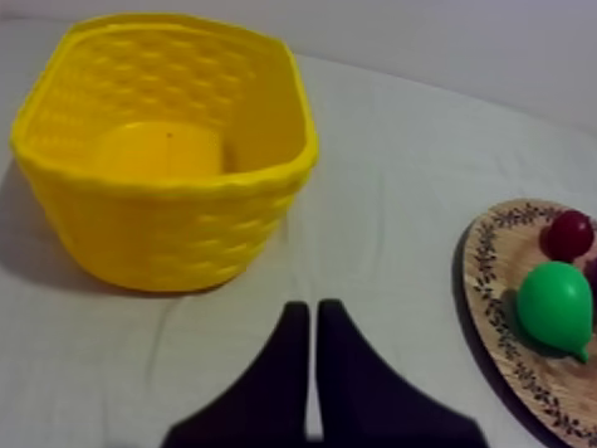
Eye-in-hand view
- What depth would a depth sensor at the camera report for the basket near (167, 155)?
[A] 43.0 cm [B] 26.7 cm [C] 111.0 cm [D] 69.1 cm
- A
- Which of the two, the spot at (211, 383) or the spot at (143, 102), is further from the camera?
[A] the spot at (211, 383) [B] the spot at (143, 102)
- B
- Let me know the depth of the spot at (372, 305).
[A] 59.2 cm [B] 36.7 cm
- B
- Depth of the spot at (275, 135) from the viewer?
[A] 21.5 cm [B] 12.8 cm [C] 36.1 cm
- C
